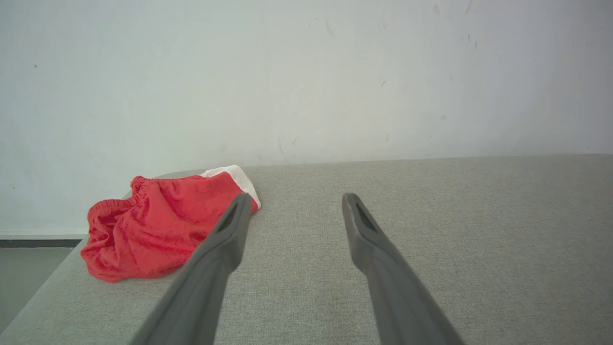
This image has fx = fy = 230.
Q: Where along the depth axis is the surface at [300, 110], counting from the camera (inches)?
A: 21.4 in.
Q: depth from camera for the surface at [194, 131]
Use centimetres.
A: 57.6 cm.
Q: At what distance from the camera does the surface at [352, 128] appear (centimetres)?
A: 56.4 cm.
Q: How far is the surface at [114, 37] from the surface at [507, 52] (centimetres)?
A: 81.1 cm.
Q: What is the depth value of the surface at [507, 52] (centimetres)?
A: 46.5 cm.
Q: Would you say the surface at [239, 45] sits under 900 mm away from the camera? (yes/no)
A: Yes.
